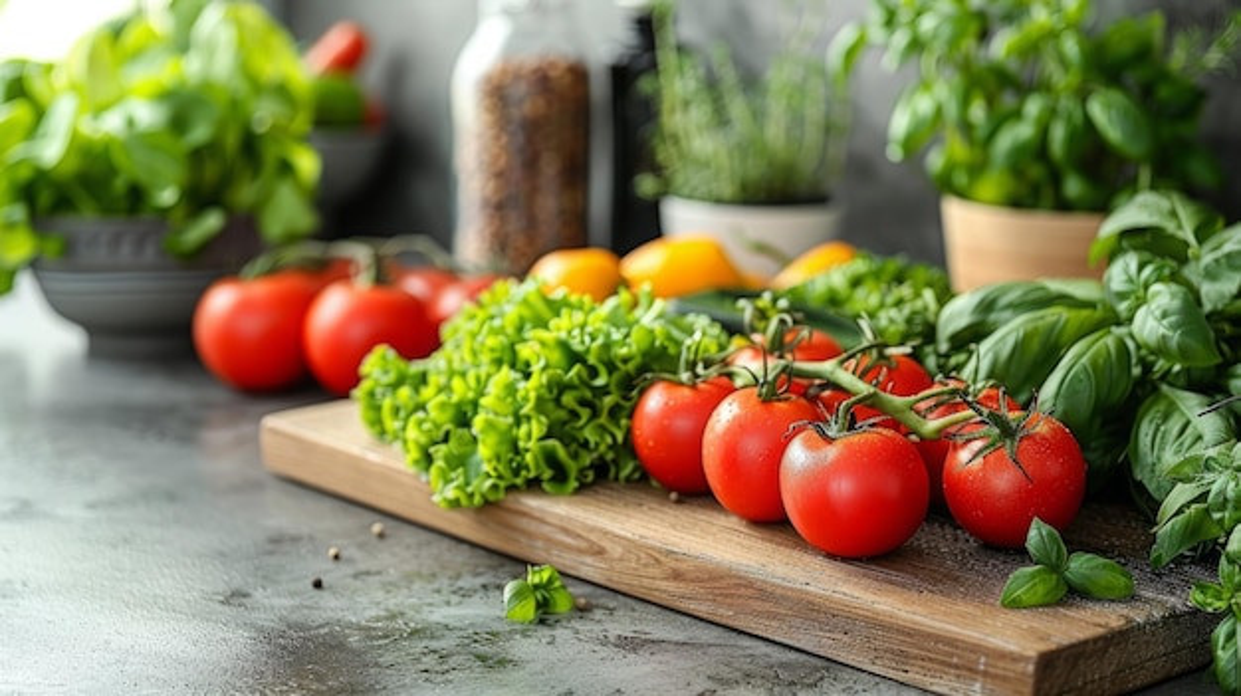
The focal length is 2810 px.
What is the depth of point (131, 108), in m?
1.79
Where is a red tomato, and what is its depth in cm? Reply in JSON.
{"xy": [853, 490], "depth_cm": 126.2}
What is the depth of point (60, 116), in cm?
178.0
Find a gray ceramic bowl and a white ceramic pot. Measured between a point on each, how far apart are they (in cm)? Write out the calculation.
Gray ceramic bowl: at (133, 282), depth ~ 181.6 cm
White ceramic pot: at (754, 229), depth ~ 176.3 cm
Gap in the image plane ~ 40.0 cm
Depth gap = 181.6 - 176.3 = 5.3 cm
Straight-line distance = sqrt(gap in the image plane**2 + depth gap**2) = sqrt(40.0**2 + 5.3**2) = 40.3 cm
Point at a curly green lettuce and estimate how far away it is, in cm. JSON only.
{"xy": [528, 389], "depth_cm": 139.6}
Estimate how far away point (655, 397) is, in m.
1.39
